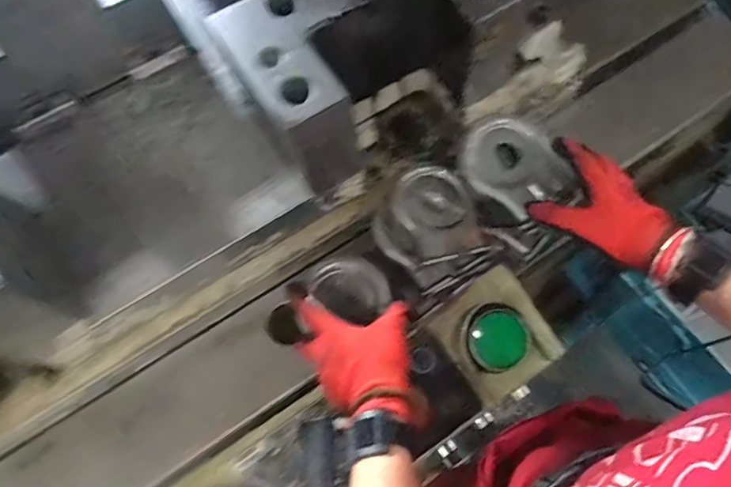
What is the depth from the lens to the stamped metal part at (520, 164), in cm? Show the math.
Opposite edges: (470, 130), (529, 219)
Real span across the line of sight ≈ 11.5 cm
Span in pixels = sqrt((529 - 470)^2 + (219 - 130)^2) = 107 px
Focal length ≈ 500 px
Distance from the camera = focal length * real span / span in pixels = 500 * 11.5 / 107 = 53.7 cm
